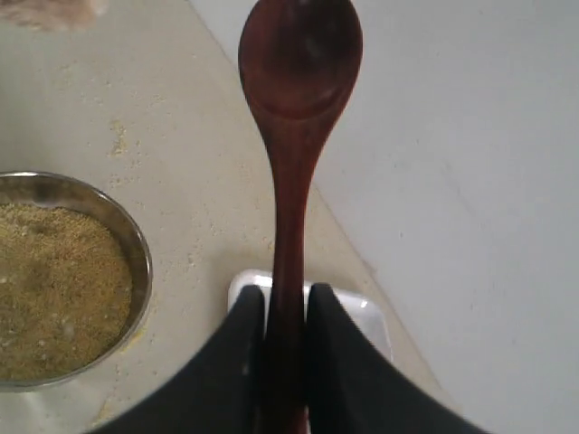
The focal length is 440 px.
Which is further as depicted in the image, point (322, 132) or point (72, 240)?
point (72, 240)

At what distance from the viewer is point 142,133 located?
451 mm

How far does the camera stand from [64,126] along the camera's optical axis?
40.4 centimetres

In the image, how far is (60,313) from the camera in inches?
11.08

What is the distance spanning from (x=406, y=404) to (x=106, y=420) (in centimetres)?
29.7

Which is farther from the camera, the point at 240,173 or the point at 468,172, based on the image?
the point at 240,173

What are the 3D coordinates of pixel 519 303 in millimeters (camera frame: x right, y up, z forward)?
(222, -101, 432)

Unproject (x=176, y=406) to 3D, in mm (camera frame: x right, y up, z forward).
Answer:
(-16, -30, 65)

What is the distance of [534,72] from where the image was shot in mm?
381

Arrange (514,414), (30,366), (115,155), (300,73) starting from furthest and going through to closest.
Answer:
(514,414), (115,155), (30,366), (300,73)

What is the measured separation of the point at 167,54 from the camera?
0.539m

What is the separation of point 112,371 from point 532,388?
0.389 metres

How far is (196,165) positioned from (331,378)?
1.347 ft

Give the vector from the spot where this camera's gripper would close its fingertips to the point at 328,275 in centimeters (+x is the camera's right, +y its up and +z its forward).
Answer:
(4.6, -5.4, 38.1)

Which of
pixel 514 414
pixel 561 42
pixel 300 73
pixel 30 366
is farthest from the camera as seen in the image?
pixel 514 414

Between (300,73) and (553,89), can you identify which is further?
(553,89)

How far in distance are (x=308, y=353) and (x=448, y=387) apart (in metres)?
0.472

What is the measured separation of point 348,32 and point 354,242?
0.452 meters

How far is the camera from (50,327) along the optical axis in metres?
0.273

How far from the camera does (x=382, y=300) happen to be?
530 millimetres

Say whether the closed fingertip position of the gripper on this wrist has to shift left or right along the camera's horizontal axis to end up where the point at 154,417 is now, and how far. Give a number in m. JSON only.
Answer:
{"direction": "left", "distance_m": 0.018}

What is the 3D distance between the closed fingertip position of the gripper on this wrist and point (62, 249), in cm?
24.1

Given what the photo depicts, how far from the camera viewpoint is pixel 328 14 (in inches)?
4.24

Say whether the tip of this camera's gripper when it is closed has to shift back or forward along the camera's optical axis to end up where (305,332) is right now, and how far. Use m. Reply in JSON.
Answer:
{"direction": "back", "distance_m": 0.019}

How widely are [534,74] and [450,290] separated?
0.744ft

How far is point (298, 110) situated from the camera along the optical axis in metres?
0.107

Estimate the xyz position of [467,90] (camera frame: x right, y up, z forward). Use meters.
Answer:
(0.167, 0.101, 0.420)
